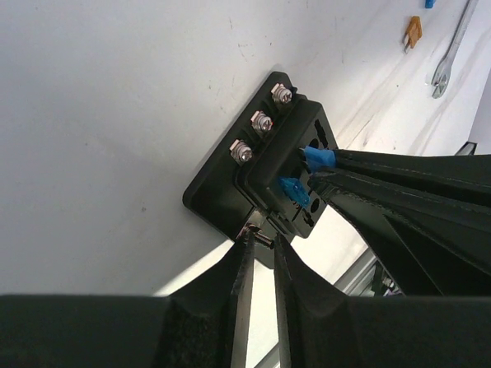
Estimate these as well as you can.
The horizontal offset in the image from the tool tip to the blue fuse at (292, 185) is 0.7in to the right.
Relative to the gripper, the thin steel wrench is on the right.
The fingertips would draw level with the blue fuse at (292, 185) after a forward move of 0.3in.
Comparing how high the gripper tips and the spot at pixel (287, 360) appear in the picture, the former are higher.
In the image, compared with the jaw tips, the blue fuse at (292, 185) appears higher.
